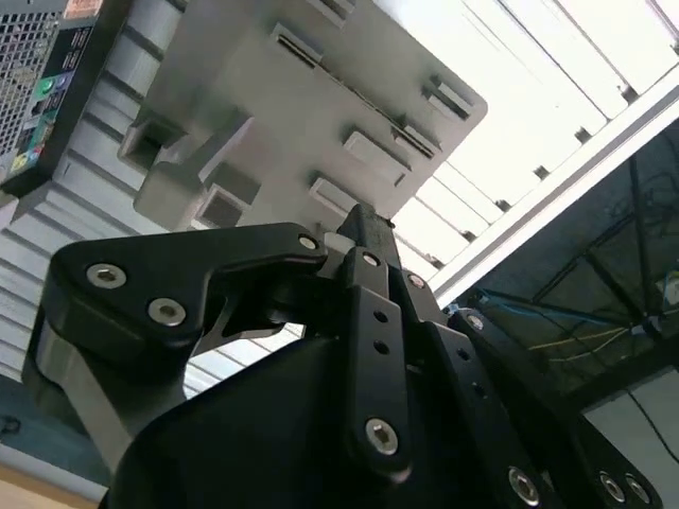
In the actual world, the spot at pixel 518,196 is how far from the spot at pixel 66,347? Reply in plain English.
As the crow flies, the spot at pixel 518,196 to the spot at pixel 66,347 is 35.5 centimetres.
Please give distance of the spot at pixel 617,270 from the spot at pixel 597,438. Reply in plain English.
A straight line from the spot at pixel 617,270 to the spot at pixel 597,438 would be 145.8 centimetres long.
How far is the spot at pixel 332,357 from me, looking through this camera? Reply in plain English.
Judging by eye, the spot at pixel 332,357 is 8.8 centimetres from the camera.
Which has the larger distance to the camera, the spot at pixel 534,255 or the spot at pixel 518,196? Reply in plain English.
Given the spot at pixel 534,255 and the spot at pixel 518,196, the farther one from the lens is the spot at pixel 534,255.
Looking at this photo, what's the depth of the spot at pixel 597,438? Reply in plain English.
The scene depth at the spot at pixel 597,438 is 9.4 centimetres.
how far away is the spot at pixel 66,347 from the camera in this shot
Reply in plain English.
Judging by eye, the spot at pixel 66,347 is 7.4 centimetres from the camera.
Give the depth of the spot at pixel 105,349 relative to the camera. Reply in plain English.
Measured from the camera, the spot at pixel 105,349 is 7.1 centimetres away.
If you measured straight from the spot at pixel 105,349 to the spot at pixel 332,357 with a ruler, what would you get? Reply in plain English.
The Euclidean distance from the spot at pixel 105,349 to the spot at pixel 332,357 measures 4.2 centimetres.
